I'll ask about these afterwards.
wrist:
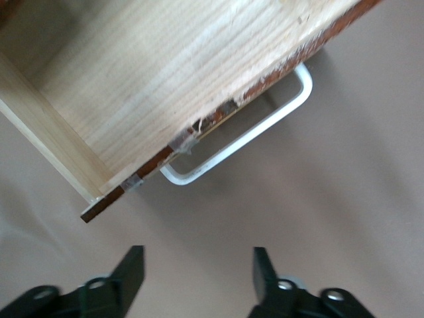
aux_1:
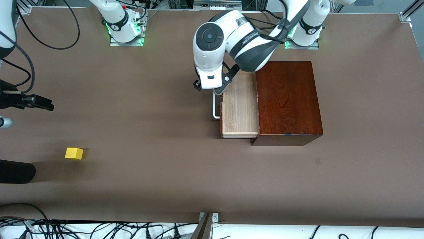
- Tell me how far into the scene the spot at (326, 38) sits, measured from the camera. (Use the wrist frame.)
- ~18.0 cm.
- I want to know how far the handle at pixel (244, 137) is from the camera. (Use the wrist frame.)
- ~24.5 cm.
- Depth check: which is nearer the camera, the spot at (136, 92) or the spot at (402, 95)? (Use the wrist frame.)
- The spot at (136, 92).
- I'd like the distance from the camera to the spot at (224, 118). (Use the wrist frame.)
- ~22.3 cm.
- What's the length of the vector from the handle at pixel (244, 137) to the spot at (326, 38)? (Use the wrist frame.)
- ~10.4 cm.
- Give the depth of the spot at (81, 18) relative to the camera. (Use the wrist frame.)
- ~25.7 cm.
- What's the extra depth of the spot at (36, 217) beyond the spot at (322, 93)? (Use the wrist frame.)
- ~13.7 cm.
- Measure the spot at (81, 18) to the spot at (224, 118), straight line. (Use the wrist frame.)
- ~18.2 cm.
